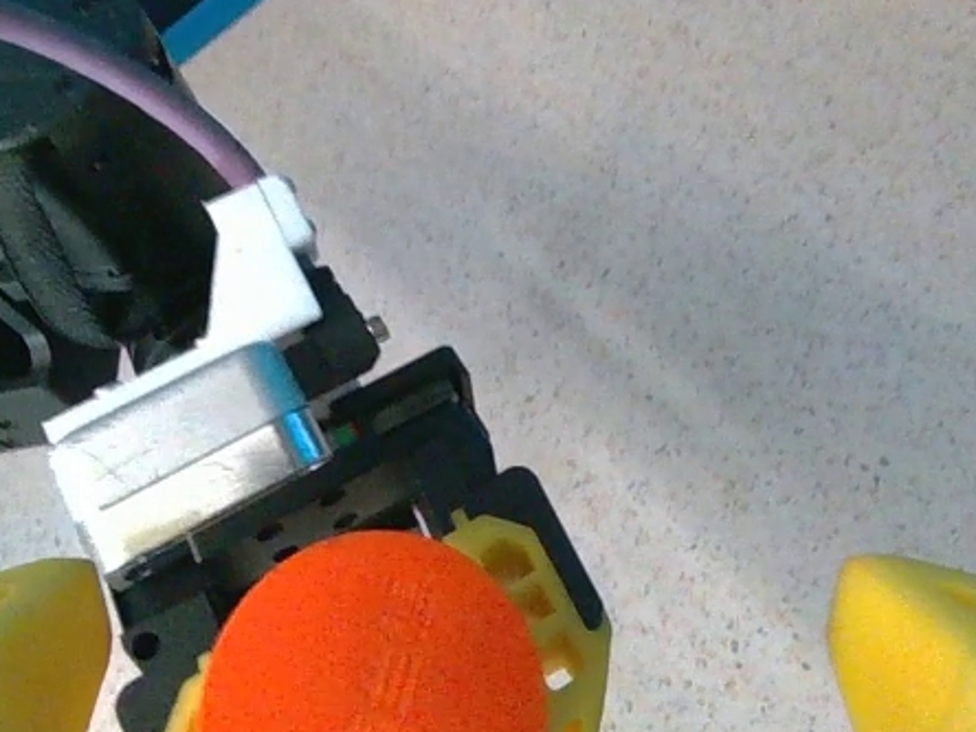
Give the straight-line distance between the orange cap and the tool tip. -> About 0.034 m from the orange cap.
